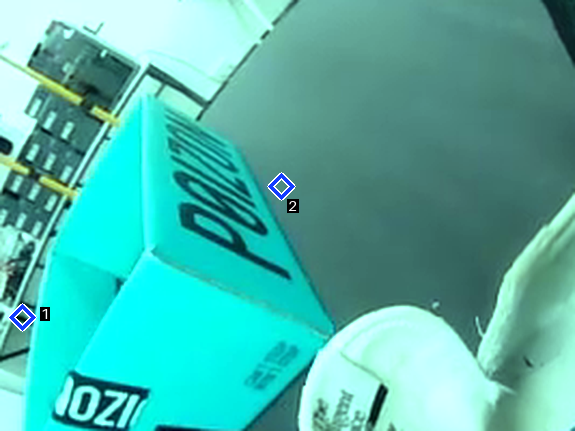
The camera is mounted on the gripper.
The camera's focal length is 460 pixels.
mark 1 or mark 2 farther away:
mark 1
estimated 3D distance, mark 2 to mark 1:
3257 millimeters
